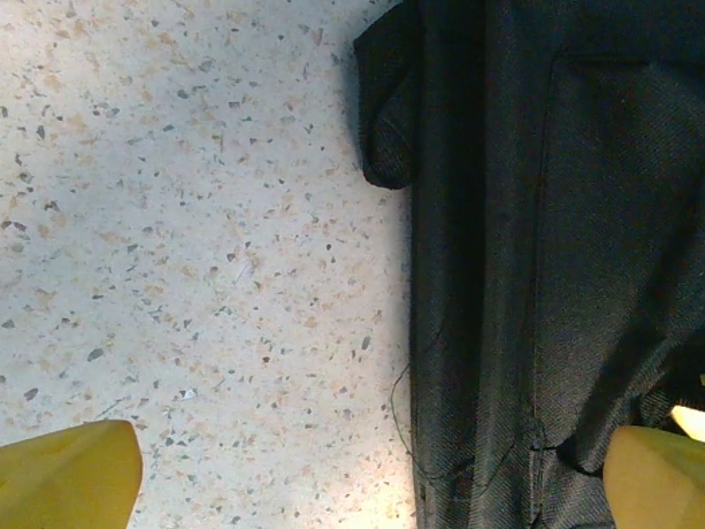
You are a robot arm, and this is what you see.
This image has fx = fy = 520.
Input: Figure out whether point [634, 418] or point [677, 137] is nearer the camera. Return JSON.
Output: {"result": "point [677, 137]"}
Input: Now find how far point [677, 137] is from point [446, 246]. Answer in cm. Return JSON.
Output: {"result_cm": 7.8}
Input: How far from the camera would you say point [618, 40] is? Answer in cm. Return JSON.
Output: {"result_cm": 16.9}
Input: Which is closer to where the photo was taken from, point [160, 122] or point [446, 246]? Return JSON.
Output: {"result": "point [160, 122]"}
